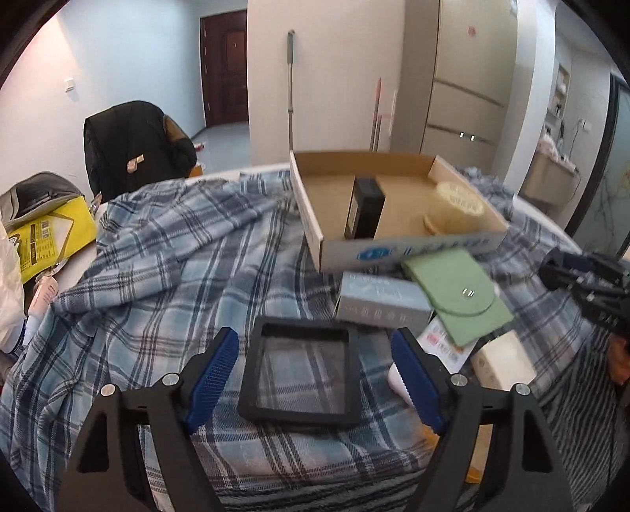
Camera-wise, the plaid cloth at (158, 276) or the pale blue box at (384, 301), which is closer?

The pale blue box.

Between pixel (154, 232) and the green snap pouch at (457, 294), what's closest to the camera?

The green snap pouch at (457, 294).

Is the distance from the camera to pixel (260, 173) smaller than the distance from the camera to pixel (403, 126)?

Yes.

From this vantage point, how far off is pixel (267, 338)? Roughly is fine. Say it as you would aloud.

Sixteen centimetres.

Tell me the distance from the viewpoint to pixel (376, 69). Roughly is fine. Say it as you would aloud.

One hundred ten centimetres.

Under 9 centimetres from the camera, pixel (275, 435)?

No.

